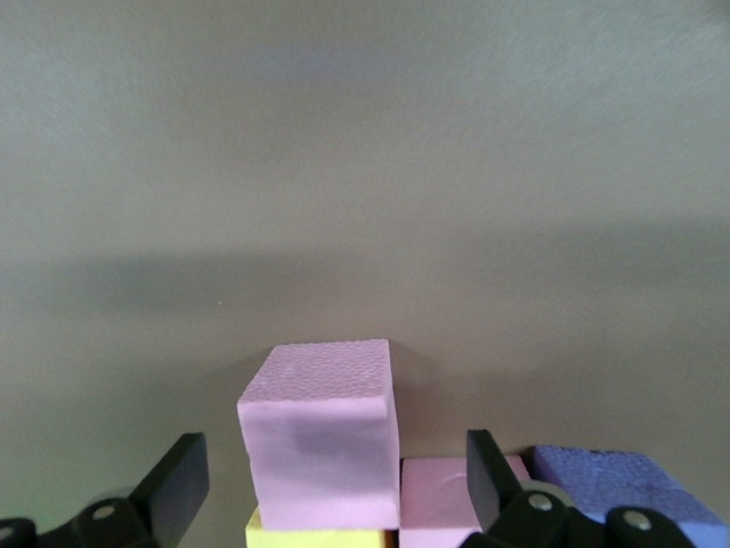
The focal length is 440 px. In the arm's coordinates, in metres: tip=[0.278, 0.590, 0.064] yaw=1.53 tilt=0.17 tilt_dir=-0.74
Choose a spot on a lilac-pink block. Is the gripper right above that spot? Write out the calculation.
Lilac-pink block: at (317, 405)
Where the gripper would land: (341, 427)
Offset right in the image ≈ -0.009 m
Offset up in the image ≈ 0.009 m
Image right, in the arm's axes = (cos(yaw), sin(yaw)) = (cos(1.53), sin(1.53)) = (0.041, 0.999)
Image up, in the arm's axes = (-sin(yaw), cos(yaw)) = (-0.999, 0.041)
Move = offset right * image right + offset up * image up = -0.009 * (0.041, 0.999) + 0.009 * (-0.999, 0.041) = (-0.009, -0.009) m
Target = tip + move = (0.278, 0.590) + (-0.009, -0.009) = (0.269, 0.581) m
Length of the move = sqrt((-0.009)^2 + (-0.009)^2) = 0.013 m
Lined up (within 0.02 m)? 0.013 < 0.02, so yes
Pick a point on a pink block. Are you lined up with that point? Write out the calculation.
Pink block: at (437, 510)
Where the gripper would land: (341, 427)
Offset right in the image ≈ 0.039 m
Offset up in the image ≈ -0.052 m
Image right, in the arm's axes = (cos(yaw), sin(yaw)) = (cos(1.53), sin(1.53)) = (0.041, 0.999)
Image up, in the arm's axes = (-sin(yaw), cos(yaw)) = (-0.999, 0.041)
Move = offset right * image right + offset up * image up = 0.039 * (0.041, 0.999) + (-0.052) * (-0.999, 0.041) = (0.054, 0.037) m
Target = tip + move = (0.278, 0.590) + (0.054, 0.037) = (0.332, 0.627) m
Length of the move = sqrt(0.054^2 + 0.037^2) = 0.065 m
Lined up (within 0.02 m)? 0.065 >= 0.02, so no
